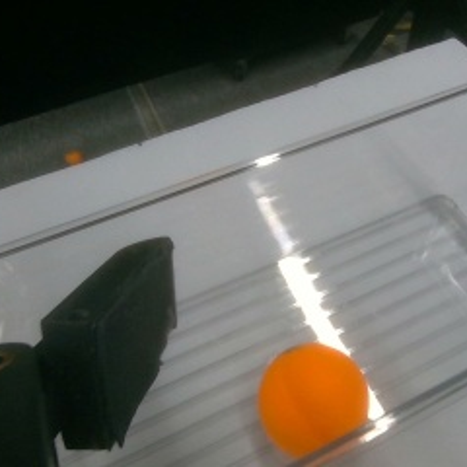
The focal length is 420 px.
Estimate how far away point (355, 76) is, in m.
0.302
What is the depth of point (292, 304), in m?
0.199
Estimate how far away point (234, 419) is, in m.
0.171
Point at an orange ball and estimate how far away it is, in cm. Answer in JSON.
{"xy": [314, 397], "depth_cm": 14.2}
